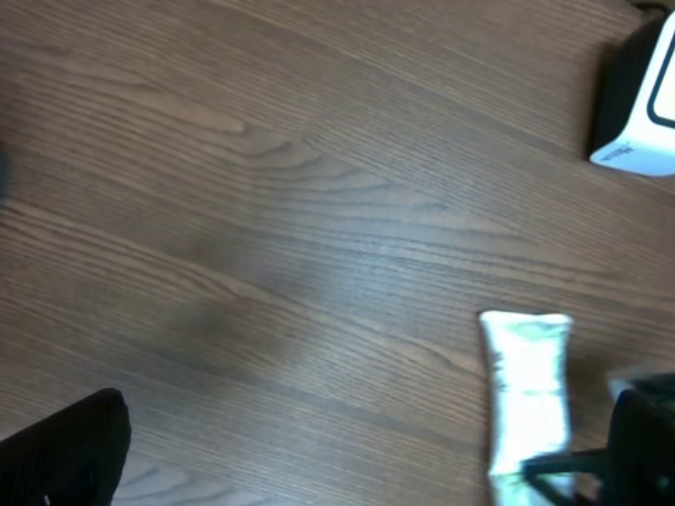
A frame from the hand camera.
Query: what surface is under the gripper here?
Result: A brown wood-grain surface
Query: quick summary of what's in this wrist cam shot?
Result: A brown wood-grain surface with a shiny silvery packet near the right gripper finger, a black and white device at the upper right, and black gripper fingers in the lower corners.
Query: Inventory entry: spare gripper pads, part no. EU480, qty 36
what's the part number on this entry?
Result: The part number is EU480.
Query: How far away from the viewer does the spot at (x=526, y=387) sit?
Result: 40.3 cm
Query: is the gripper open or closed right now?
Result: The gripper is open, with its two black fingers well apart.
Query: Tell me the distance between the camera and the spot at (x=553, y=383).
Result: 40.7 cm
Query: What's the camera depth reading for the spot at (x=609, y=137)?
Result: 38.3 cm
